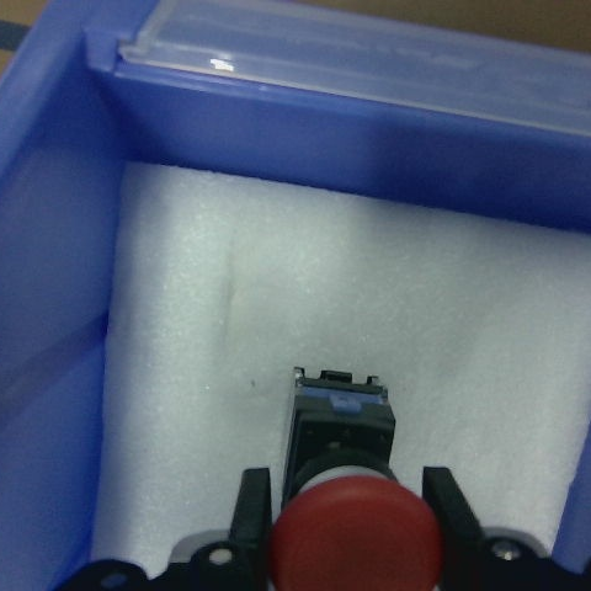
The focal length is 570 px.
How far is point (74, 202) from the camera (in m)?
0.152
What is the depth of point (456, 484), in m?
0.137
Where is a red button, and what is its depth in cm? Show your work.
Location: (356, 532)
Edge pixels: (272, 533), (440, 533)
Span in pixels = 440 - 272 = 168 px
Physical span ~ 3.5 cm
Distance = focal length * physical span / span in pixels = 570 * 3.5 / 168 = 11.9 cm
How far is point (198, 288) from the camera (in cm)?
19.0
